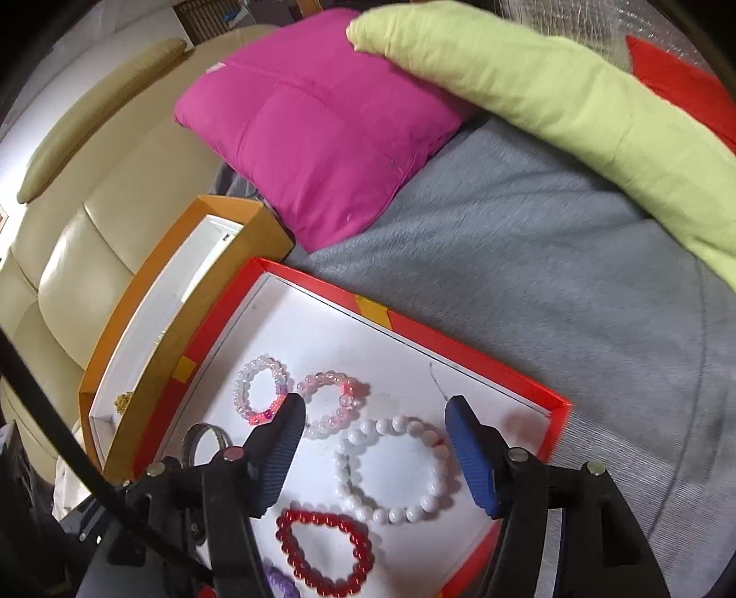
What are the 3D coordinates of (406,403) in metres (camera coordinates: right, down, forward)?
(0.020, 0.046, 0.159)

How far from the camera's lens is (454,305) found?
7.30 inches

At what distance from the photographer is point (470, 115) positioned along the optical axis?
0.246 m

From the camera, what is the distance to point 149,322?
0.931 ft

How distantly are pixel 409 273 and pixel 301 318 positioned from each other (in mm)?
90

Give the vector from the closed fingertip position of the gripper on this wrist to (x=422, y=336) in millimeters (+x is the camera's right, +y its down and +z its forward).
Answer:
(26, -30, 27)

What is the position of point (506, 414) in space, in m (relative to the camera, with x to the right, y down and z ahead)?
(0.074, 0.049, 0.138)

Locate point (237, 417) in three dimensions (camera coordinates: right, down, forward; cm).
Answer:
(-10.5, 7.2, 19.4)

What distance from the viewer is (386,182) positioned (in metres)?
0.251

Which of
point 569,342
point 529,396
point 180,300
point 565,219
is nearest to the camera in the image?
point 529,396

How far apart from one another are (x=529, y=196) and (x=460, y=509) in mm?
247

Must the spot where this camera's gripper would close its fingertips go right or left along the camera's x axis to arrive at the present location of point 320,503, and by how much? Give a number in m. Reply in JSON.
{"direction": "left", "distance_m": 0.032}

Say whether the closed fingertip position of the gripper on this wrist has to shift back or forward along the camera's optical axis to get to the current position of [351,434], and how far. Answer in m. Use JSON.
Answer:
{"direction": "forward", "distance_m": 0.028}

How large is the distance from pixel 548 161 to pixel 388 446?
306mm

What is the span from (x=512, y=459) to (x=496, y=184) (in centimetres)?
24.9

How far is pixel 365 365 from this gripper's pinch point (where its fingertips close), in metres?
0.052

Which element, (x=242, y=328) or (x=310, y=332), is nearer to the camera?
(x=310, y=332)

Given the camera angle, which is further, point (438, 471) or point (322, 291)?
point (322, 291)

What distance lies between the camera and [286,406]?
10.4 cm

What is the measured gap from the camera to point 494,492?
6.4cm

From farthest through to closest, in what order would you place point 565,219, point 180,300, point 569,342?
1. point 180,300
2. point 565,219
3. point 569,342

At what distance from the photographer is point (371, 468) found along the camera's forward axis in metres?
0.146

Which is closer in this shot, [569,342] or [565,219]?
[569,342]

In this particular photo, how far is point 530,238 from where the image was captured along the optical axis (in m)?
0.192

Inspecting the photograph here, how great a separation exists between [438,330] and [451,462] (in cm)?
8.4

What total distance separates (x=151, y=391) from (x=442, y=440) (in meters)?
0.247

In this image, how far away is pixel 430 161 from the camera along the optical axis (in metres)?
0.264
